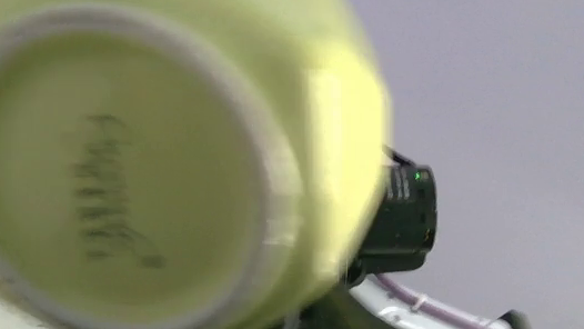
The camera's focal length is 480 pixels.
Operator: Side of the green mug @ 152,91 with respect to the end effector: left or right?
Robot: left
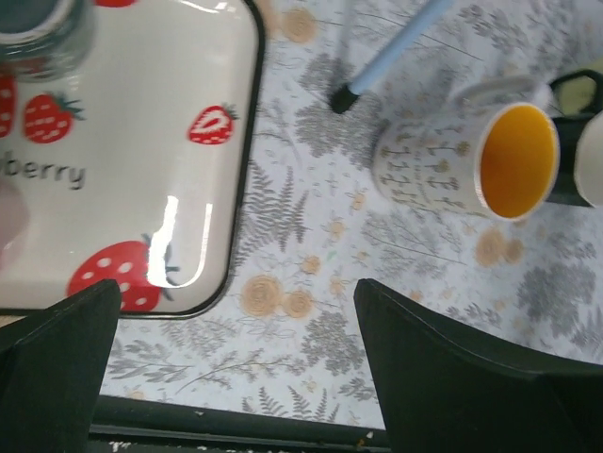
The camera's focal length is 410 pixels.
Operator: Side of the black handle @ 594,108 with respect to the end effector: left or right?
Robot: right
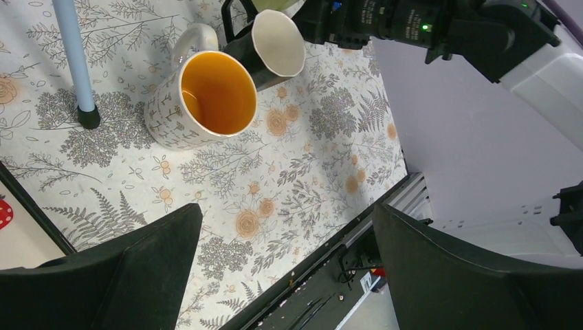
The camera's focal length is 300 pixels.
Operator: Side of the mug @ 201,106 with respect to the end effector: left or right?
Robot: left
